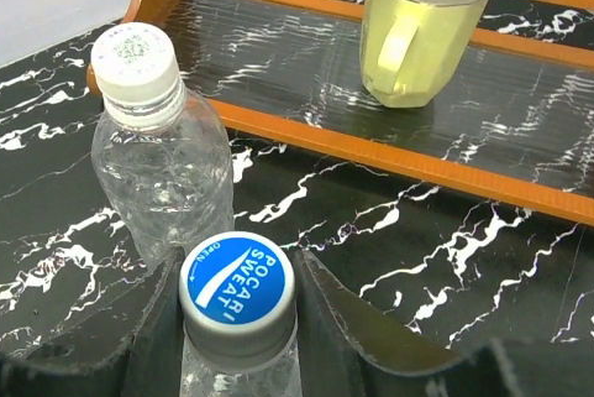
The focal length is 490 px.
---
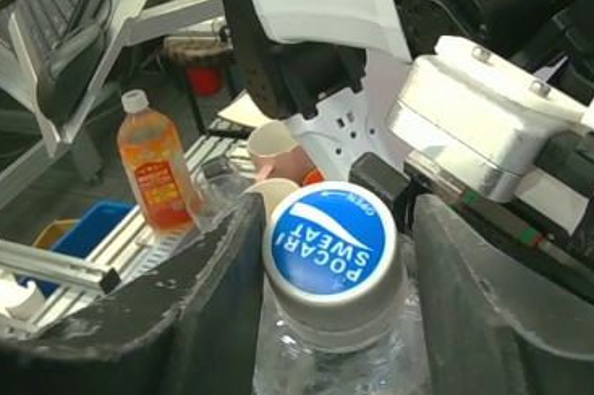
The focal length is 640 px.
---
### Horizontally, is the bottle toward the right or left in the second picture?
left

